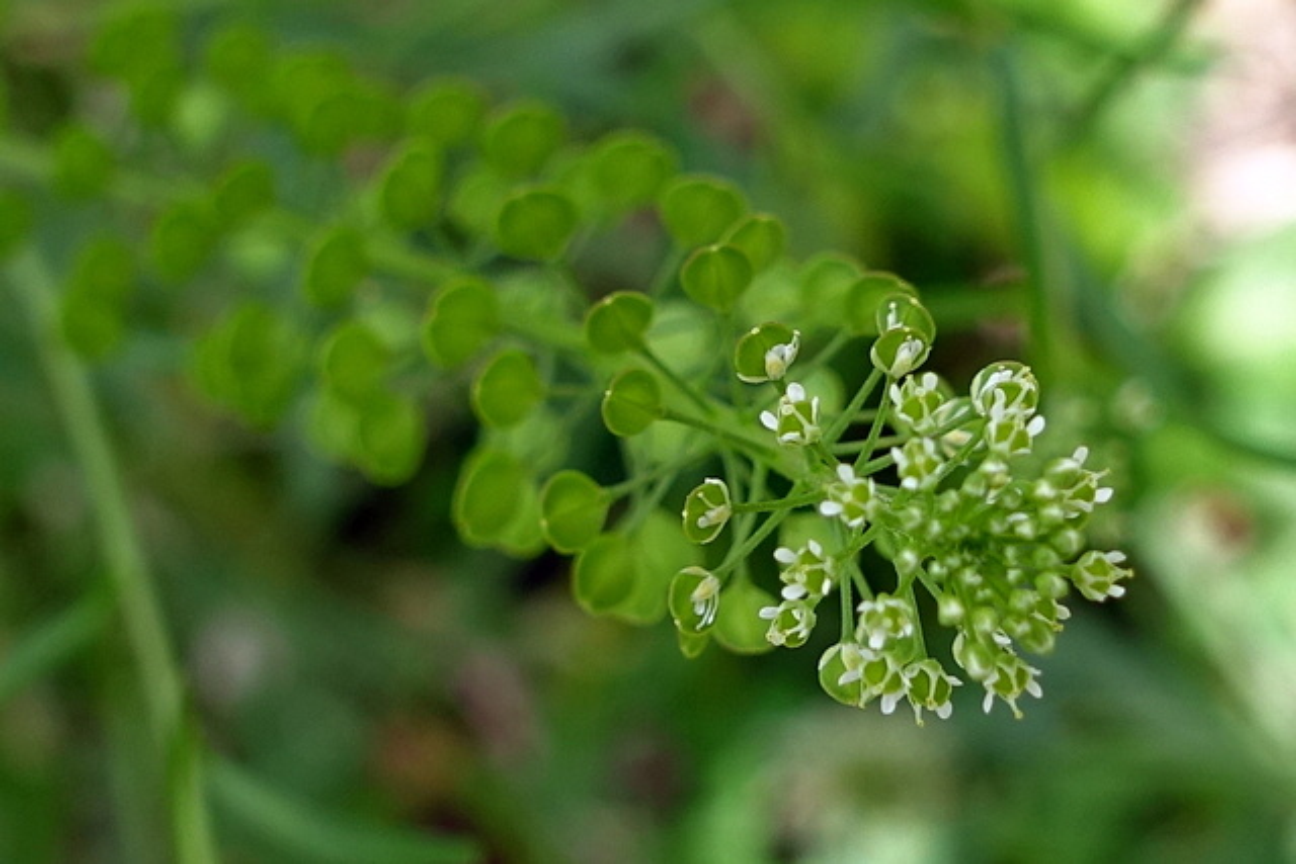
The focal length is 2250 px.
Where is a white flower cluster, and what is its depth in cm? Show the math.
Location: (928, 525)
Endpoints: (766, 326), (1037, 695)
Size in pixels = √((1037 − 766)² + (695 − 326)²) = 458 px
Actual size ≈ 1.3 cm
Depth = focal length × actual size ÷ size in pixels = 2250 × 1.3 ÷ 458 = 6.4 cm
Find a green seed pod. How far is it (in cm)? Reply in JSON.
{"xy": [489, 496], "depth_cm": 7.5}
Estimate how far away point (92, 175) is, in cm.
9.2
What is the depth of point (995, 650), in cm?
6.4
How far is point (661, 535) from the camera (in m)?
0.076
